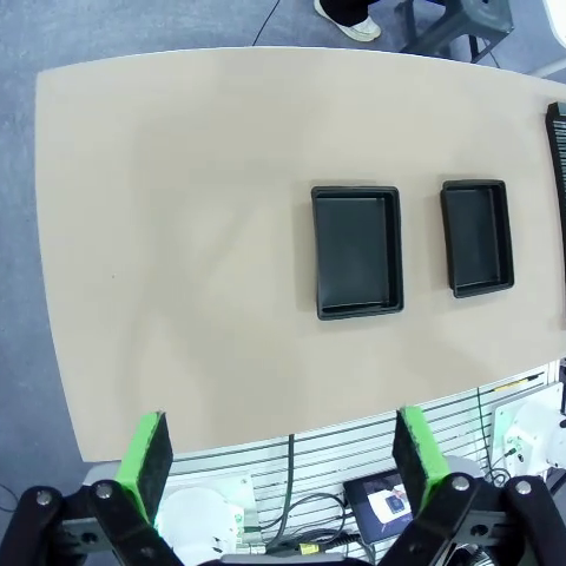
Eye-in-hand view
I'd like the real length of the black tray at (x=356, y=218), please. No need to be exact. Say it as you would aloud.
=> seven inches
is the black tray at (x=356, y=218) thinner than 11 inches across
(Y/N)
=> Y
